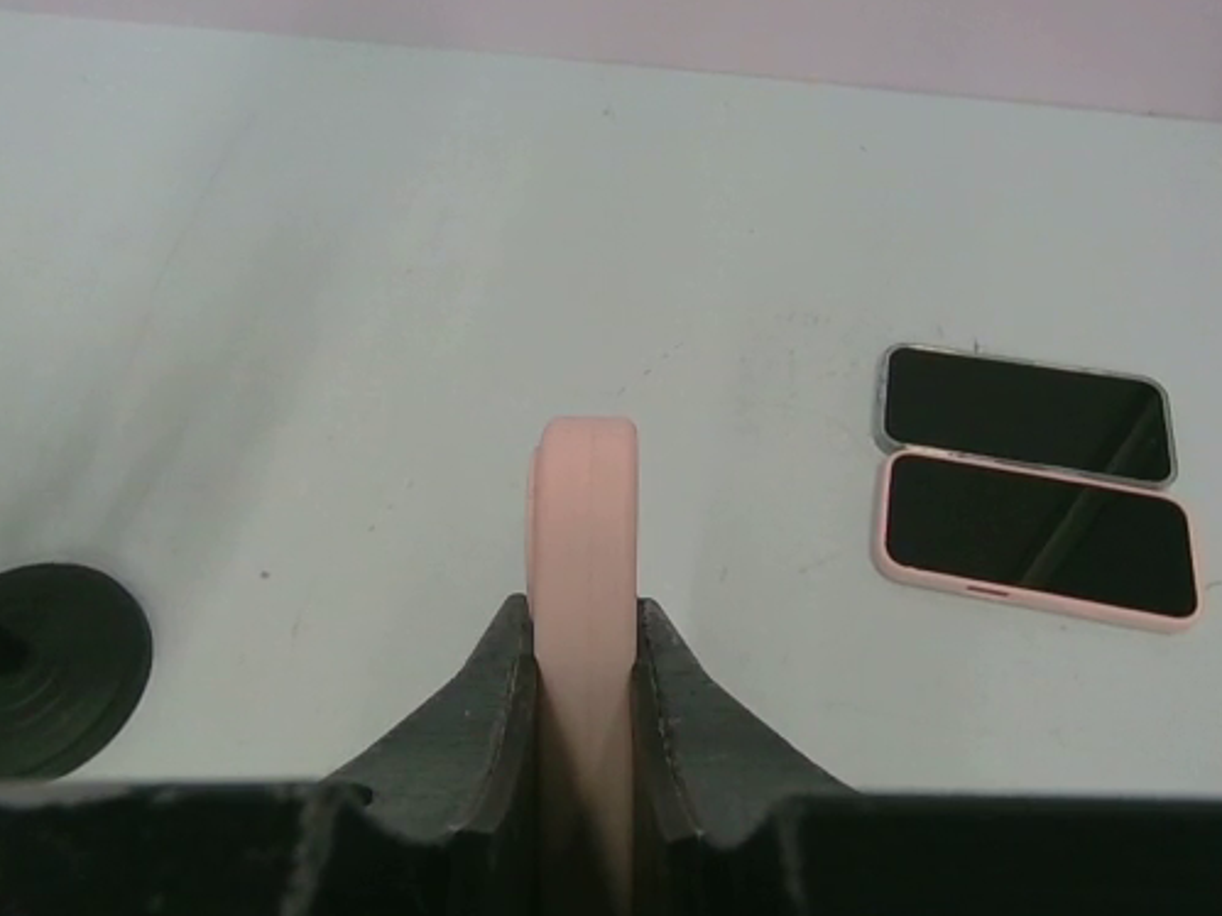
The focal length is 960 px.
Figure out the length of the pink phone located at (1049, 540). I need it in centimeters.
~15.1 centimeters
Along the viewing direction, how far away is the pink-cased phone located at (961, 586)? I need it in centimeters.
~45.5 centimeters
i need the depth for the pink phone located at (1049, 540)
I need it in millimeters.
~464 millimeters
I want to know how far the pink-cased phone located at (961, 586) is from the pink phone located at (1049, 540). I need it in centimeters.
~5.3 centimeters
